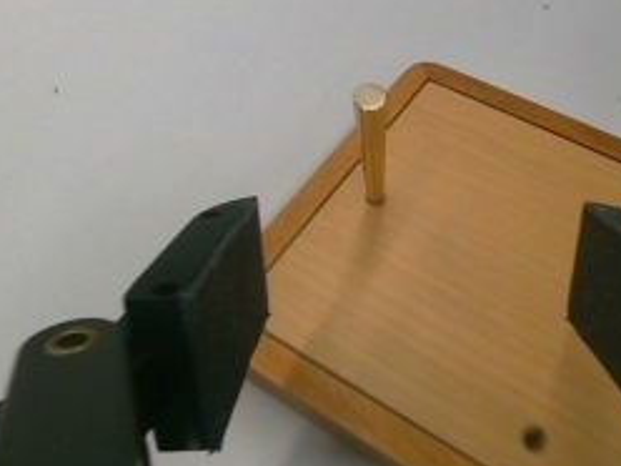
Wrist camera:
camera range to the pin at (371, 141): 14.3 centimetres
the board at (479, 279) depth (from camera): 13.9 centimetres
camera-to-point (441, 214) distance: 15.2 centimetres
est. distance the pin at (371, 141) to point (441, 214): 3.0 centimetres
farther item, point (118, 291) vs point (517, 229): point (118, 291)
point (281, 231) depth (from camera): 15.5 centimetres
